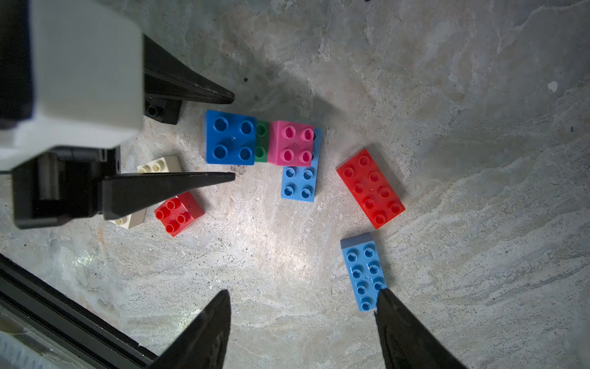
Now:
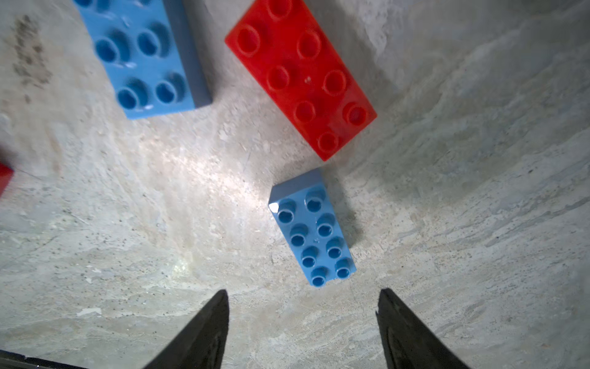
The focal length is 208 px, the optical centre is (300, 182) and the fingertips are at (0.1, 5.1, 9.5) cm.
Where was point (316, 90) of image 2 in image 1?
[375, 195]
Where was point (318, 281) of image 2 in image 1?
[365, 306]
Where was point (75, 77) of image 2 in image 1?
[255, 173]
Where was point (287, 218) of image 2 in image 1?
[352, 258]
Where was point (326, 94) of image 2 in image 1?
[380, 197]
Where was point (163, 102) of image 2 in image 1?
[303, 197]
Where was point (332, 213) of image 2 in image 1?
[378, 260]
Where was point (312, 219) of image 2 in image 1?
[366, 263]
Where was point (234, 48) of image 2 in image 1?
[341, 174]
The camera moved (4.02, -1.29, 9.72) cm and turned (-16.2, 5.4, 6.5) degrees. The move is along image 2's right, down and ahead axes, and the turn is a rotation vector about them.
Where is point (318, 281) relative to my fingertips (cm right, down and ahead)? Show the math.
In image 1: (365, 306)
Lens distortion: small, but non-square pixels can throw off triangulation
Estimated depth ≈ 12.8 cm
Right of the camera ≈ 1.1 cm
Down from the camera ≈ 5.7 cm
From the fingertips = (right, down, depth) − fingertips = (1.1, 5.7, 12.8) − (0.1, 5.1, 9.5) = (1.0, 0.6, 3.3) cm
Between the fingers? no
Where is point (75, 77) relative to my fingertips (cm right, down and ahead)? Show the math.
In image 1: (255, 173)
Lens distortion: small
Without the rotation = (255, 173) rotated by (16.2, -5.4, -6.5) degrees = (227, 118)
Shift in x = 227 − 75 = 152 px
Pixels from centre = 227 − 300 = -73 px
Depth = (focal length × move right − pixels from centre × move ahead) / shift = (208 × 4.02 − (-73) × 9.72) / 152 = (836.16 − (-709.56)) / 152 = 1545.72 / 152 = 10.2 cm
Right of the camera ≈ -11.1 cm
Down from the camera ≈ -4.8 cm
From the fingertips = (right, down, depth) − fingertips = (-11.1, -4.8, 10.2) − (0.1, 5.1, 9.5) = (-11.2, -9.9, 0.7) cm
Between the fingers? no
